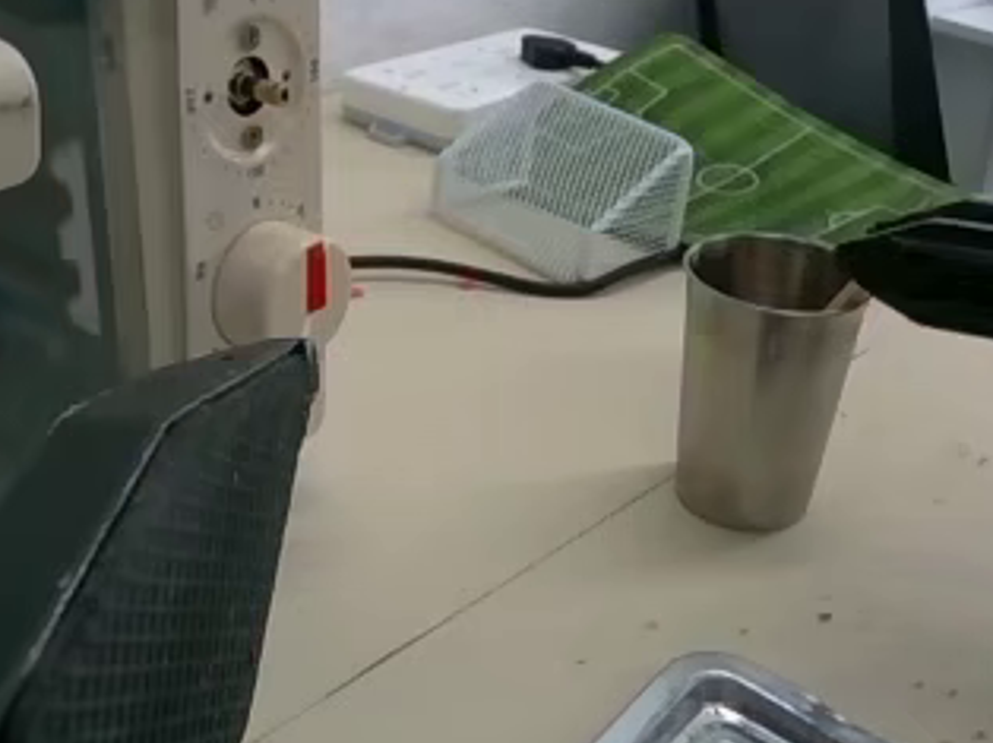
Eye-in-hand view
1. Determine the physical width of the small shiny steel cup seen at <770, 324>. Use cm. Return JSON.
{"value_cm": 4.9}
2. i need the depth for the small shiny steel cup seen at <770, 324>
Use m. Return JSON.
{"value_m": 0.380}
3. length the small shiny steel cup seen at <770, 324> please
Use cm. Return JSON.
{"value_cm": 9.8}
